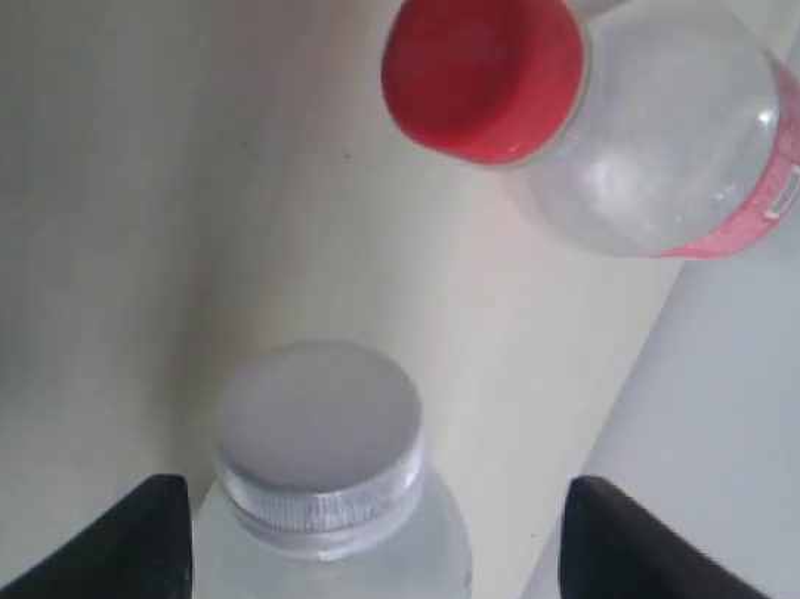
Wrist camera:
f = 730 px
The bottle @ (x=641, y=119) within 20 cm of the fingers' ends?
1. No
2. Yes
2
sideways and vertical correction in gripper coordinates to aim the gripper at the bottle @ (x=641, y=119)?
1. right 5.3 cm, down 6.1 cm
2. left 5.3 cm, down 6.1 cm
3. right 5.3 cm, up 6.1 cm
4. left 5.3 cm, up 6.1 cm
3
